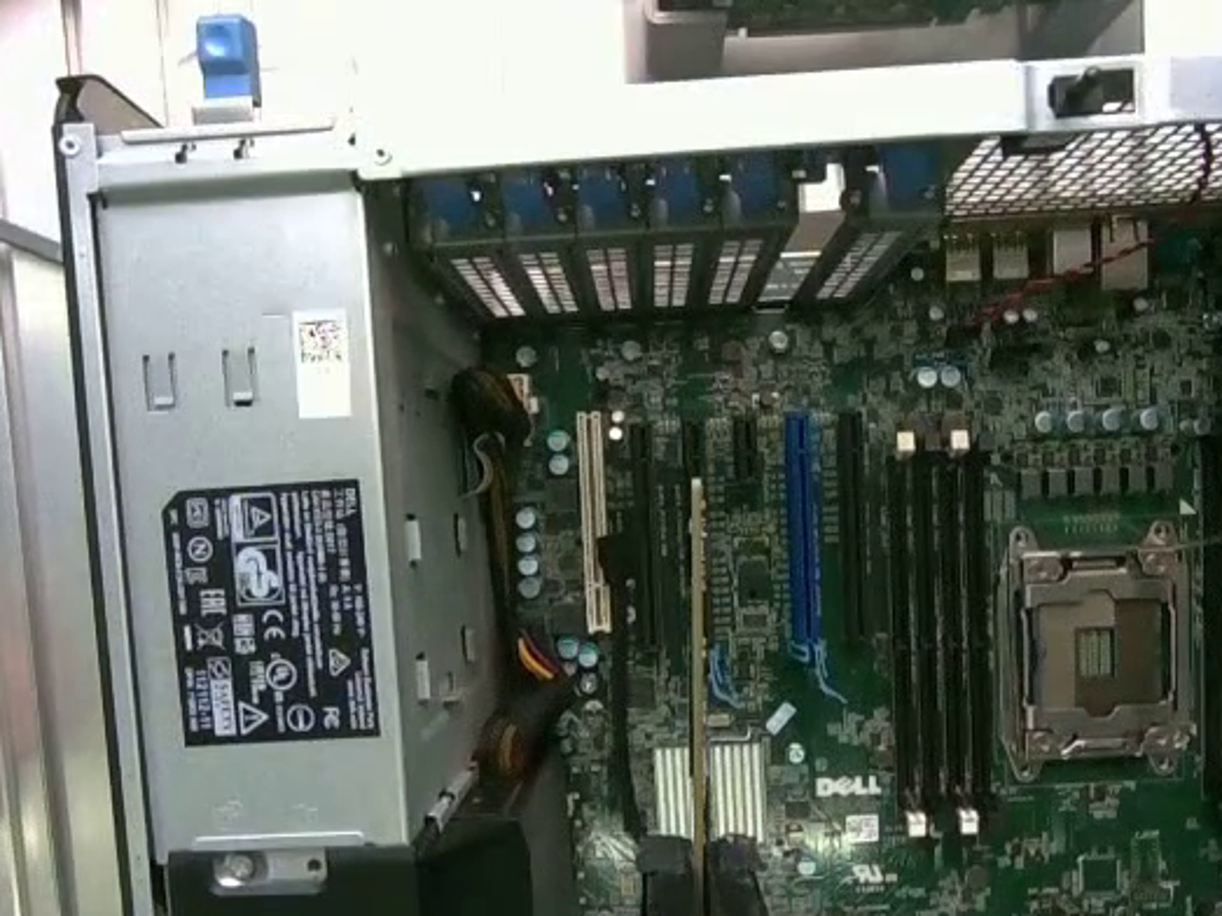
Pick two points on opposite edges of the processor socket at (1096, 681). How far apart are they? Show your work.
Actual size ≈ 8.3 cm
Opposite edges: (1092, 550), (1099, 758)
Apparent size = √((1099 - 1092)² + (758 - 550)²) = 208 px
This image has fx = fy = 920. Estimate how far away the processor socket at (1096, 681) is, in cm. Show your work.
Depth = focal length · actual size / apparent size = 920 · 8.3 / 208 = 36.7 cm
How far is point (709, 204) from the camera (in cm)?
25.3
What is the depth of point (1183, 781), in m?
0.370
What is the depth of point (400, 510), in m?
0.243
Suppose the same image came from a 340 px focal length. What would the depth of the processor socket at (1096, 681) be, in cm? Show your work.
Depth = focal length · actual size / apparent size = 340 · 8.3 / 208 = 13.6 cm
